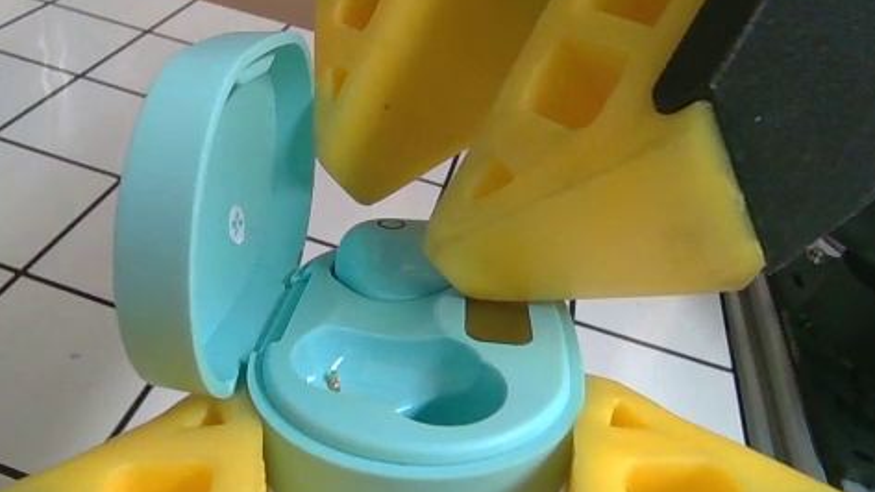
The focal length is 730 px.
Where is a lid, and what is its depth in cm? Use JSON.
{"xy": [234, 152], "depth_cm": 9.4}
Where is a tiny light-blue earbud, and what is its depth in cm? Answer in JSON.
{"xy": [382, 259], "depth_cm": 10.1}
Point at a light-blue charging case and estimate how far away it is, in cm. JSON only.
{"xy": [419, 435], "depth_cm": 7.2}
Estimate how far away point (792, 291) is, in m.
0.493
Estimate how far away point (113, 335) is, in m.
0.373
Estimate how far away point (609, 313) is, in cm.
45.4
